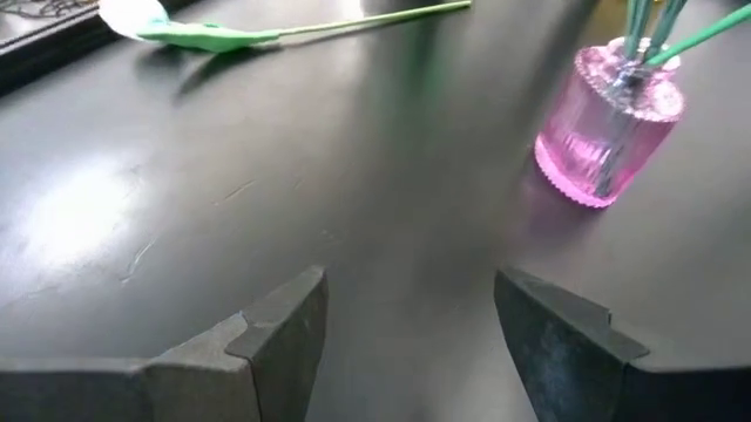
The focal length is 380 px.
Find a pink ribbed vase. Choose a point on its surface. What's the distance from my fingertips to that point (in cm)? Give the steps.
Where the fingertips would meet: at (414, 281), depth ≈ 11.0 cm
Pink ribbed vase: at (614, 117), depth ≈ 18.4 cm
Forward = object depth − fingertip depth = 18.4 − 11.0 = 7.4 cm
Right of the fingertips ≈ 10.5 cm
Down from the fingertips ≈ -6.7 cm
Straight-line distance = √(forward² + right² + down²) = √(7.4² + 10.5² + (-6.7)²) = 14.5 cm
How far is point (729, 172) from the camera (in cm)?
25.1
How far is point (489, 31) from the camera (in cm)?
36.6
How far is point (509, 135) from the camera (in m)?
0.269
